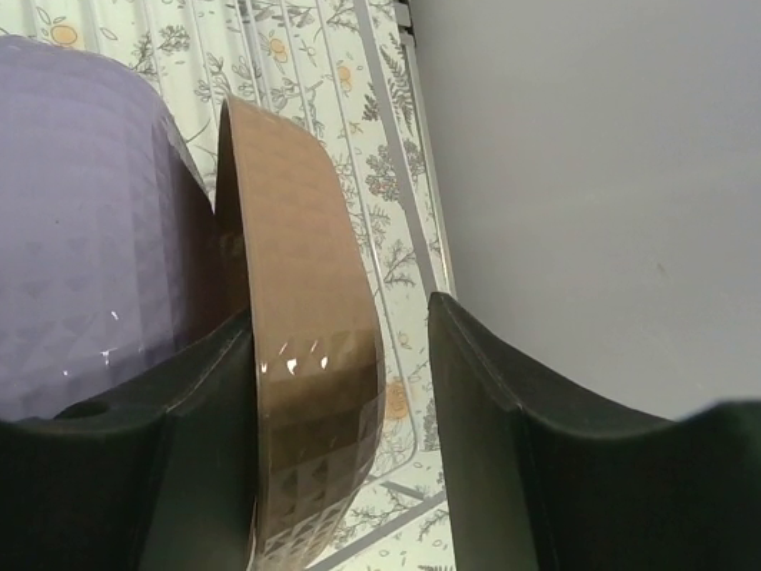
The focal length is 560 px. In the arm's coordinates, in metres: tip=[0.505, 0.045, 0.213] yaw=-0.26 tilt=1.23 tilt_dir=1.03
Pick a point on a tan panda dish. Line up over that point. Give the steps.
Tan panda dish: pixel (292, 252)
Spot straight below the gripper: (133, 343)
Offset right in the picture ≈ -0.026 m, ignoring height (the point only appears right of the landing spot because of the viewpoint)
Offset up in the picture ≈ 0.009 m
Picture right, in the arm's axes = (cos(yaw), sin(yaw)) = (cos(-0.26), sin(-0.26)) = (0.966, -0.257)
Picture up, in the arm's axes = (-sin(yaw), cos(yaw)) = (0.257, 0.966)
Move = offset right × picture right + offset up × picture up = -0.026 × (0.966, -0.257) + 0.009 × (0.257, 0.966) = (-0.023, 0.015) m
Target = tip + move = (0.505, 0.045) + (-0.023, 0.015) = (0.482, 0.060) m
Length of the move = √((-0.023)² + 0.015²) = 0.027 m
Lined up to begin with (within 0.02 m)? 0.027 ≥ 0.02, so no
